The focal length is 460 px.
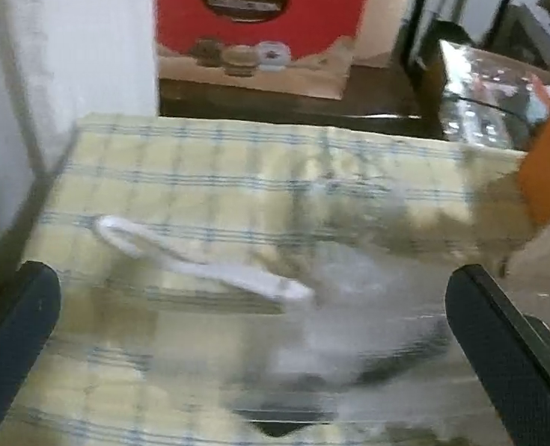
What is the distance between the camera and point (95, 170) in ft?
1.076

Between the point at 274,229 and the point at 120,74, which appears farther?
the point at 120,74

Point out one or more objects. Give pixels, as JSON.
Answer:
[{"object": "white looped strap", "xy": [194, 259]}]

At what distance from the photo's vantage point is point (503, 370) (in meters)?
0.084

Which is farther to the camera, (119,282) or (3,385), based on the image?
(119,282)

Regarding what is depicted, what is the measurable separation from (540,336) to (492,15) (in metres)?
1.155

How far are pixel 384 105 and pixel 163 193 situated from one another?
0.475m

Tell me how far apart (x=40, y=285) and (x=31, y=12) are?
9.71 inches

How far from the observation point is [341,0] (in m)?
0.546

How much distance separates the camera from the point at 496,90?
2.261ft

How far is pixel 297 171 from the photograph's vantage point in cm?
34.8

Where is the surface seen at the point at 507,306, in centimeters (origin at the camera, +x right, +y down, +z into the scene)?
(5.0, 2.0, 9.0)

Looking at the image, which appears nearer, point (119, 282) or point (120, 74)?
point (119, 282)

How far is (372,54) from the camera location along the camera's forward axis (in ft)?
2.372

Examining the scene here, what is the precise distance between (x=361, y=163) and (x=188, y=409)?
225 mm

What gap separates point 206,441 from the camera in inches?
9.04

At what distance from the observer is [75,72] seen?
0.336 meters

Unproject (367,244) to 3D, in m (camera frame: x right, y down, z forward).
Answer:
(0.063, 0.016, 0.318)
